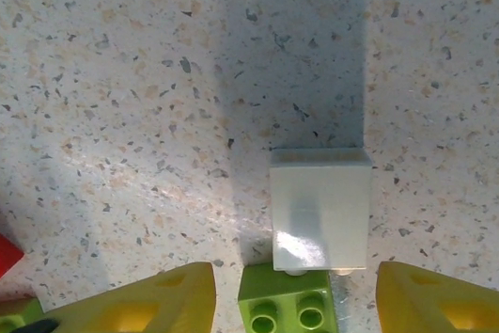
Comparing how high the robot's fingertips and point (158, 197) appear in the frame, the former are lower.
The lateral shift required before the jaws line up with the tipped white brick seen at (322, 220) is 9 mm right.
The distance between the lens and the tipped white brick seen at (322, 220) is 118 mm.
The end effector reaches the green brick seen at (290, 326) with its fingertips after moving 1 mm left, 38 mm down and 16 mm forward.
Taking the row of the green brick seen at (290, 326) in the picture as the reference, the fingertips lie above it.
